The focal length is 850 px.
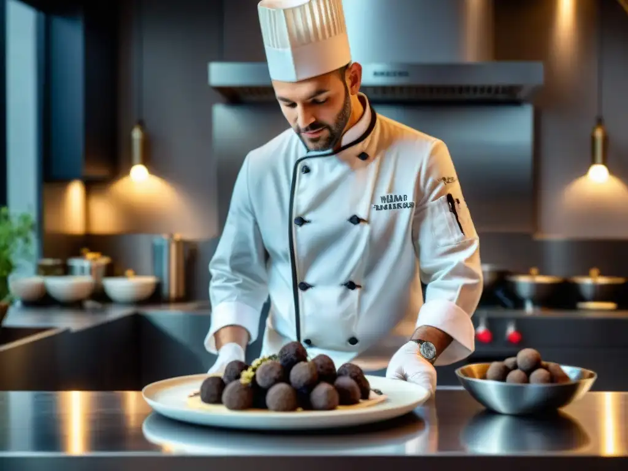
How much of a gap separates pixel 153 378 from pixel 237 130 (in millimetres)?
1328

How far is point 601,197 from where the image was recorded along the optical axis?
14.3 ft

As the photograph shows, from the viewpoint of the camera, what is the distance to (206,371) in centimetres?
380

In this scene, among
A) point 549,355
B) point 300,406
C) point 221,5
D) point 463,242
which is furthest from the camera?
point 221,5

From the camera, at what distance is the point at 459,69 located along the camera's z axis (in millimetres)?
3758

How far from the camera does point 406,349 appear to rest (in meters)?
1.83

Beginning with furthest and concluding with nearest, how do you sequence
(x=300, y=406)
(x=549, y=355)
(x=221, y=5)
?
(x=221, y=5)
(x=549, y=355)
(x=300, y=406)

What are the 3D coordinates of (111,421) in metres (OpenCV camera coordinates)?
(-0.34, 0.31, 1.40)

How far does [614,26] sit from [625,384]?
185 cm

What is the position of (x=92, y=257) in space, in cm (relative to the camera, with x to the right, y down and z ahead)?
(-111, 11, 423)

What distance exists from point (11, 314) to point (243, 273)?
1.76m

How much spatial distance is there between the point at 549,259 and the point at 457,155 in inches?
27.9

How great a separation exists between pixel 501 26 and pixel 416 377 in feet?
10.1

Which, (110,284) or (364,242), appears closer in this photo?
(364,242)

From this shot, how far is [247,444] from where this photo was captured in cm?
124

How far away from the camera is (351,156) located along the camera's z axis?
2158 mm

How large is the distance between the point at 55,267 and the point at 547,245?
2.46 metres

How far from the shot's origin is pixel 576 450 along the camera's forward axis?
123cm

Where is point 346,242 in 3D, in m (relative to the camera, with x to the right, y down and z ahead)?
(0.08, 0.02, 2.15)

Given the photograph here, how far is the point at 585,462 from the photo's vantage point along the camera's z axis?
1199mm

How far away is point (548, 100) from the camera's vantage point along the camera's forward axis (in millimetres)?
4336

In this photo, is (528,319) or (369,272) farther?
(528,319)
